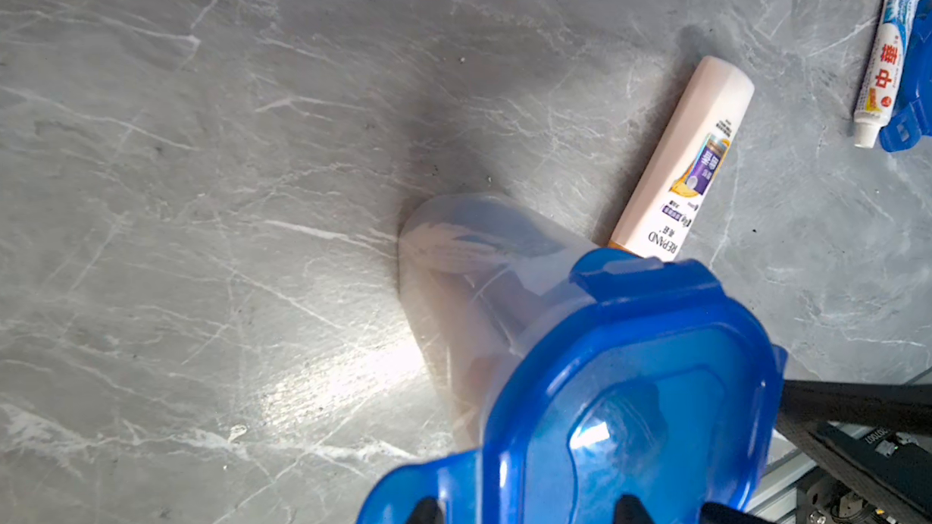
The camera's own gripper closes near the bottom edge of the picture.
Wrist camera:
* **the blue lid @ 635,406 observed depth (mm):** 119
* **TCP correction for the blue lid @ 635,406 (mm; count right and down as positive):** [24, -1]
